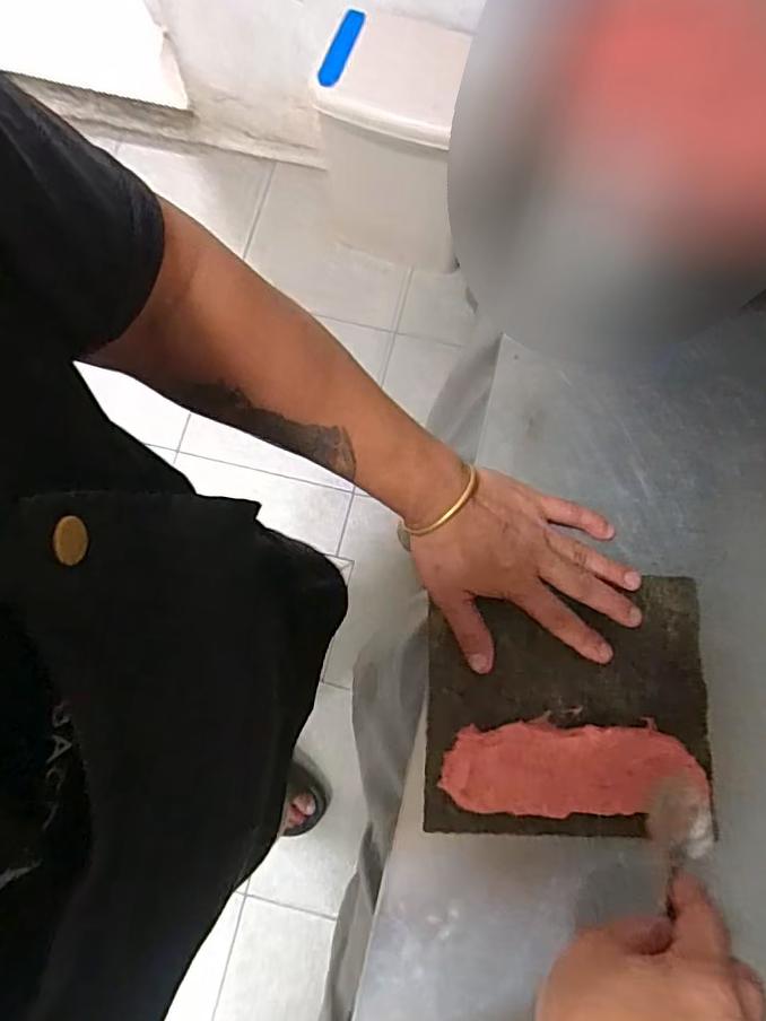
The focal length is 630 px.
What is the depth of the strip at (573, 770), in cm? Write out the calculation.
Endpoints: (442, 766), (706, 778)
Real size ≈ 18.6 cm
Size in pixels = √((706 − 442)² + (778 − 766)²) = 264 px
Distance = focal length × real size / size in pixels = 630 × 18.6 / 264 = 44.4 cm
